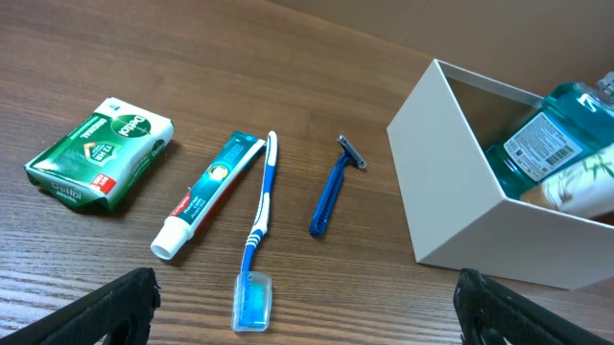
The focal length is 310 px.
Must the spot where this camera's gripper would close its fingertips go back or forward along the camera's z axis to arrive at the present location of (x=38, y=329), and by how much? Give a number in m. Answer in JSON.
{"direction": "back", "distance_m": 0.036}

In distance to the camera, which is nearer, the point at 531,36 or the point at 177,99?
the point at 177,99

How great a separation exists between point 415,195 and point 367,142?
9.4 centimetres

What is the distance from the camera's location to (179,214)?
21.5cm

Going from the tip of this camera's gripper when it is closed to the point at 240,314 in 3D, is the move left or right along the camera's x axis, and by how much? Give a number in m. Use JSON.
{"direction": "left", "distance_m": 0.041}

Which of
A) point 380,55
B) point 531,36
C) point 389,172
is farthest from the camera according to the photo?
point 531,36

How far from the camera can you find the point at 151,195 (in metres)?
0.237

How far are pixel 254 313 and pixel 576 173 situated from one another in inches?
12.17

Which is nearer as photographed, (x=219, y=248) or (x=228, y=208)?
(x=219, y=248)

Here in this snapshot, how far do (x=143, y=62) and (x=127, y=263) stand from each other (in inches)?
8.94

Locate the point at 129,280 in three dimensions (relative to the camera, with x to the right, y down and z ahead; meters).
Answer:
(-0.048, 0.028, 0.082)

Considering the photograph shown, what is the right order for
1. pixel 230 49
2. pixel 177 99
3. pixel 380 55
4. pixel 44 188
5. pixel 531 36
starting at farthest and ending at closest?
pixel 531 36 > pixel 380 55 > pixel 230 49 > pixel 177 99 > pixel 44 188

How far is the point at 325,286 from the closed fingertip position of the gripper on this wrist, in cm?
15.0

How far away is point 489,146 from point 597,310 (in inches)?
8.11

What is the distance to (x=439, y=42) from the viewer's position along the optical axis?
1.976 ft

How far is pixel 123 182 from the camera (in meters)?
0.216

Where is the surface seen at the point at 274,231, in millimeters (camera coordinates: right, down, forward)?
(-27, 47, 251)

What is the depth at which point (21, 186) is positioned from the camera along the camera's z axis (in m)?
0.211

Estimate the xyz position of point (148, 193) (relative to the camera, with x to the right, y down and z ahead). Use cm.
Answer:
(-12.3, 1.5, 23.7)

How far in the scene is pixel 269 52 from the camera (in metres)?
0.425

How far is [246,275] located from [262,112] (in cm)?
18.7

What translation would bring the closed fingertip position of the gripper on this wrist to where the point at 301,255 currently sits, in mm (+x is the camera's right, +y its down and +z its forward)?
(-4, 31, 151)

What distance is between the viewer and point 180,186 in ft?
0.821

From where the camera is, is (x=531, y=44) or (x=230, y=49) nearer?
(x=230, y=49)

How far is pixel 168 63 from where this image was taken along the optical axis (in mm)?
343

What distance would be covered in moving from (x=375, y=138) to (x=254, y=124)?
0.481ft

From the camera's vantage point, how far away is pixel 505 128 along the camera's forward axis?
1.266 feet
